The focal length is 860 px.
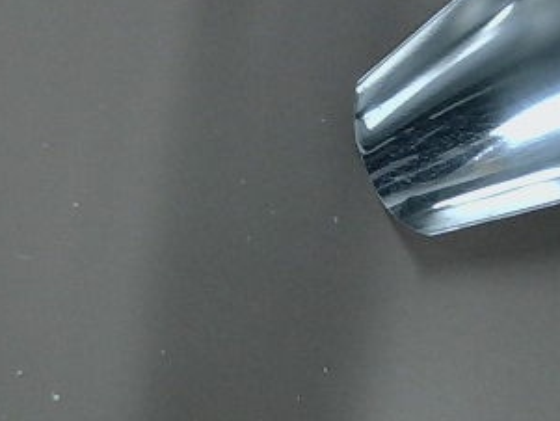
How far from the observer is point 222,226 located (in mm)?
376

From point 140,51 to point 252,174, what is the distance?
7.5 centimetres

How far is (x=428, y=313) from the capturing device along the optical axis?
35.5cm

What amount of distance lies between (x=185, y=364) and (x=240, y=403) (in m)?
0.029

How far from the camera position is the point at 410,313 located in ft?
1.170

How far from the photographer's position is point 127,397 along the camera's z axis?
378 mm

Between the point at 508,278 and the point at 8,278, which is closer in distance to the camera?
the point at 508,278

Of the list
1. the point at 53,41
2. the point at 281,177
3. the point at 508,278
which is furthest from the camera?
the point at 53,41

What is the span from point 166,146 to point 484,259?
146mm

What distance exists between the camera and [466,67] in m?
0.336

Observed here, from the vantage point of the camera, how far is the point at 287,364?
0.365 meters

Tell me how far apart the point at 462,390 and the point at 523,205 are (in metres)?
0.082

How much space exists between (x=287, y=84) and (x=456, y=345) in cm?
13.3

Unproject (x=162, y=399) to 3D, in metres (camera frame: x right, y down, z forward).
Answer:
(-0.050, 0.081, 0.375)

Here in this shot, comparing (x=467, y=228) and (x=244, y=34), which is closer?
(x=467, y=228)

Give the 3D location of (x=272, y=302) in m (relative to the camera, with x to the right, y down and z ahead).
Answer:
(-0.003, 0.039, 0.369)

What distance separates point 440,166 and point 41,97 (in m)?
0.181

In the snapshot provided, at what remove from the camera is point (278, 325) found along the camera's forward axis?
1.206 ft

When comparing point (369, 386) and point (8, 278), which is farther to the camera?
point (8, 278)

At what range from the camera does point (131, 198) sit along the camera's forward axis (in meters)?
0.385

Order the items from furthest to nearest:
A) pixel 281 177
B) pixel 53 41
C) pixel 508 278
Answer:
1. pixel 53 41
2. pixel 281 177
3. pixel 508 278

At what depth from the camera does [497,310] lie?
34.9 cm

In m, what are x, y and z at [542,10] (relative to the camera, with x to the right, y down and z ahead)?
(0.102, -0.078, 0.326)
